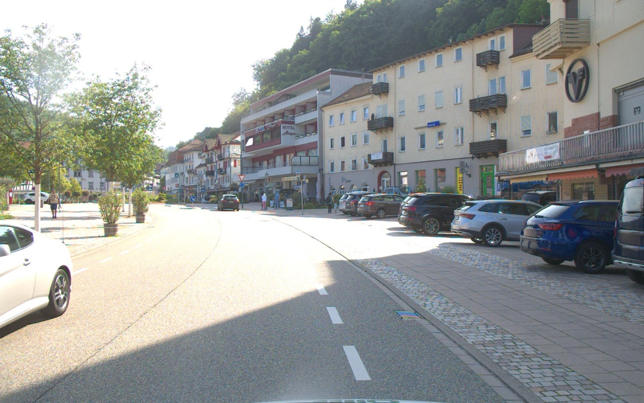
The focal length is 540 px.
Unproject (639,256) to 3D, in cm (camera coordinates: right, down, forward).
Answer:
(506, 89, 876)

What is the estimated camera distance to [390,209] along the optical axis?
34.3m

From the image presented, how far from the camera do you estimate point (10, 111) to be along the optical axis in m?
15.2

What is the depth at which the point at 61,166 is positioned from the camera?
17860 mm

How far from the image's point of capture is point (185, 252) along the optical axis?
16.0m

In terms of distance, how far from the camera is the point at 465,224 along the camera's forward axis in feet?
57.3

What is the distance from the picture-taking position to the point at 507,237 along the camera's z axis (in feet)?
57.1

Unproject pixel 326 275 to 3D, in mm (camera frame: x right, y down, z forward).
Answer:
(-16, 1516, 11227)

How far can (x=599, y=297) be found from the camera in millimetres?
8296

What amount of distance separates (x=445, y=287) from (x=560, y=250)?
3.00 meters

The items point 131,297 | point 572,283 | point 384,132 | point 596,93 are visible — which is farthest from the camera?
point 384,132

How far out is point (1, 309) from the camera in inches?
222

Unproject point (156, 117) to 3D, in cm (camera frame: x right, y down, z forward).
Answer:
(-894, -403, 2836)

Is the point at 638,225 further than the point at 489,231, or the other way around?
the point at 489,231

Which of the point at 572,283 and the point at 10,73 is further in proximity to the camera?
the point at 10,73

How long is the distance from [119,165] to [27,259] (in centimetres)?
2193

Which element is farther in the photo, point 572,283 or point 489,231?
point 489,231

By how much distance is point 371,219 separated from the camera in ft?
111

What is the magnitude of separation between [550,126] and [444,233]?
80.9 feet

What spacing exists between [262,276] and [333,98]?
64.8m

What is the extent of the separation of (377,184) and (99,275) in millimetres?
50919

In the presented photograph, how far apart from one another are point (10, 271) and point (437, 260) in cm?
992

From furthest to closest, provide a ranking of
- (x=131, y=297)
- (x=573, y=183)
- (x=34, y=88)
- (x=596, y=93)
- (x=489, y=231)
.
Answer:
1. (x=573, y=183)
2. (x=596, y=93)
3. (x=489, y=231)
4. (x=34, y=88)
5. (x=131, y=297)
